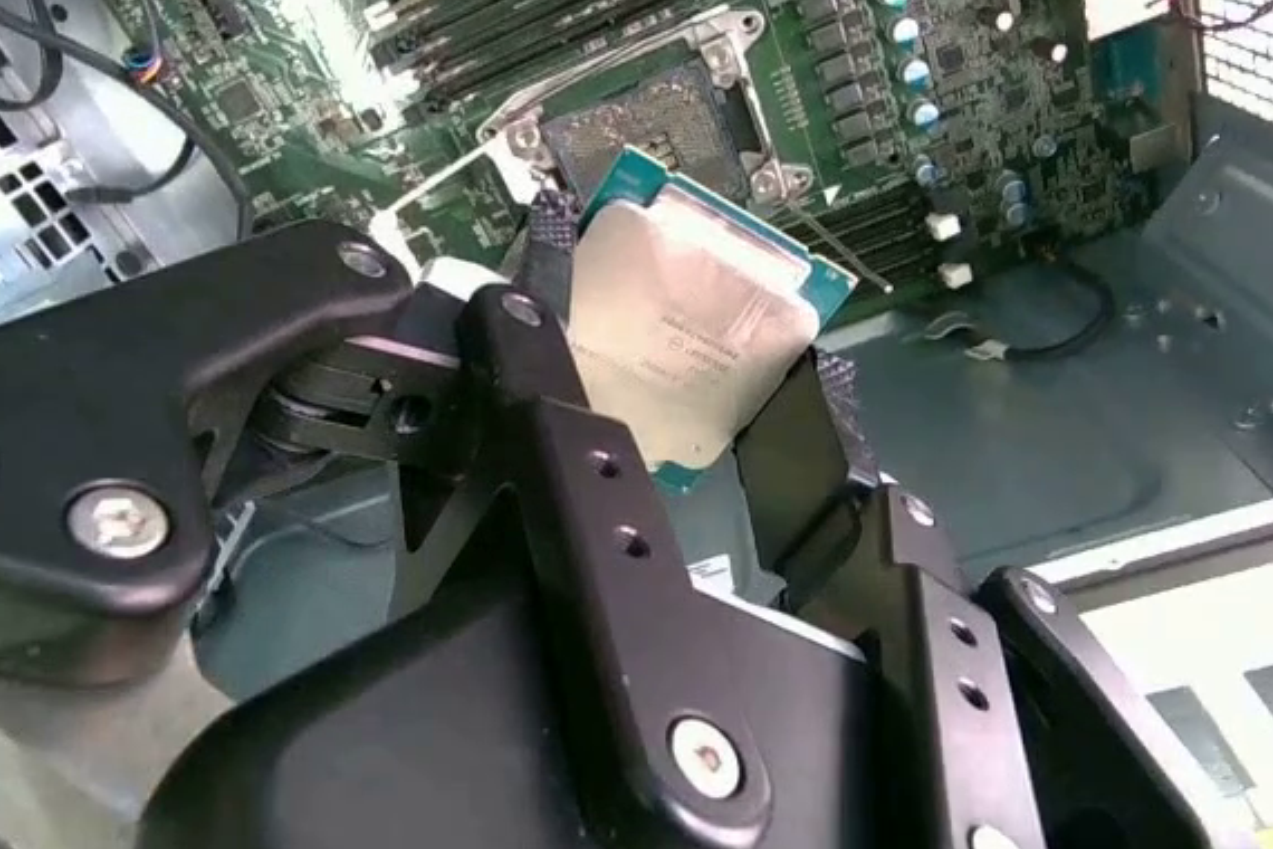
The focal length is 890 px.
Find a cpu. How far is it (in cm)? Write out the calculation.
Position in the image: (686, 327)
Opposite edges: (573, 260), (778, 384)
Apparent size = √((778 − 573)² + (384 − 260)²) = 240 px
True size ≈ 3.9 cm
Depth = focal length × true size / apparent size = 890 × 3.9 / 240 = 14.5 cm
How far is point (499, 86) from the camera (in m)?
0.298
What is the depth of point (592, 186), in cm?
31.3
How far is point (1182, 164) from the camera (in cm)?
28.2
